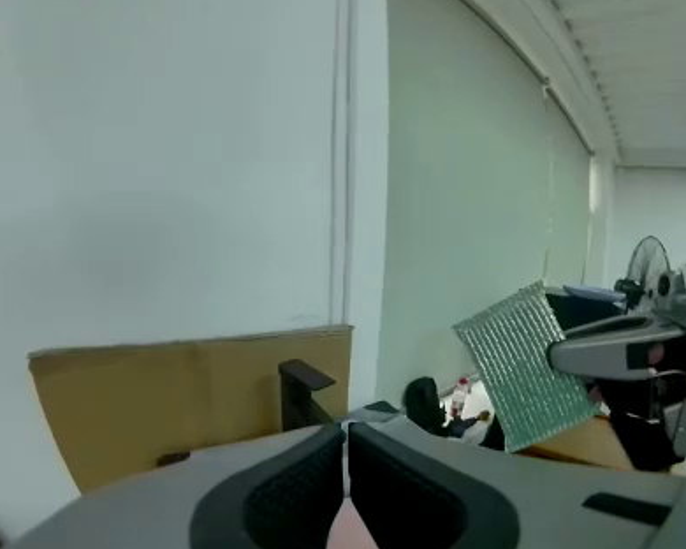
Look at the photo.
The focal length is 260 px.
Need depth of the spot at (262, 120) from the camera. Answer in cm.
I'd estimate 45.9 centimetres.
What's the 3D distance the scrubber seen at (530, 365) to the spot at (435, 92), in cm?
It comes to 109.6 centimetres.
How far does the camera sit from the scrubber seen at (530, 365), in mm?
187 millimetres, roughly.
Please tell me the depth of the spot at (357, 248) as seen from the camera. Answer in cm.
Estimated at 56.5 centimetres.
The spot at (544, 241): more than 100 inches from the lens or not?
No.
